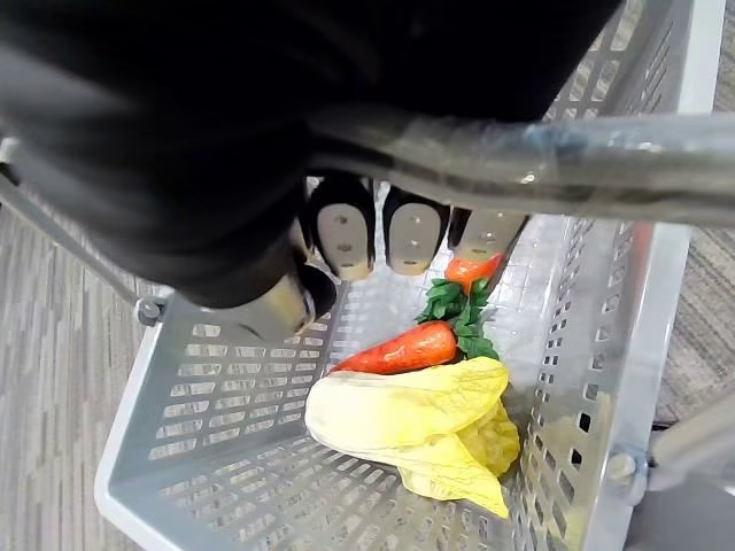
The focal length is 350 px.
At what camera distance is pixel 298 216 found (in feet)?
0.26

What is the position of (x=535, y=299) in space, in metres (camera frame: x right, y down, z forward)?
(0.164, 0.009, 0.320)

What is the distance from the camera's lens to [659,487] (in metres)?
0.11

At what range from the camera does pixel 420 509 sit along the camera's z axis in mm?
259

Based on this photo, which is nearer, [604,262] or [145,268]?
[145,268]

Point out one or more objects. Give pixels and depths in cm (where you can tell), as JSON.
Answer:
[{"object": "grey basket", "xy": [219, 413], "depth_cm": 27.7}, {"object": "yellow leafy vegetable", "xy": [402, 418]}, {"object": "carrot", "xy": [395, 350], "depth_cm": 32.8}]

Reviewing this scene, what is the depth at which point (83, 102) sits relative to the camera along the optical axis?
0.04 m

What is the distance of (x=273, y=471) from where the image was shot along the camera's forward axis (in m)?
0.27

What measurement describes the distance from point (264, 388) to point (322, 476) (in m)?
0.09

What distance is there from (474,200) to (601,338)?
128mm

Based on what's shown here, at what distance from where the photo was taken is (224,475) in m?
0.25

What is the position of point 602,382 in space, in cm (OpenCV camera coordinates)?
(9.6, 3.7, 13.5)

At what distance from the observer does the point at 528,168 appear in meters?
0.05

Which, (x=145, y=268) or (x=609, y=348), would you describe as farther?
(x=609, y=348)

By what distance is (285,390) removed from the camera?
33.3 cm

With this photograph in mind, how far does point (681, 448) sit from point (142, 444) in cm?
27.7

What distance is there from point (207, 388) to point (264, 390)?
5.8cm

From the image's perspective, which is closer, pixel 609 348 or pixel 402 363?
pixel 609 348
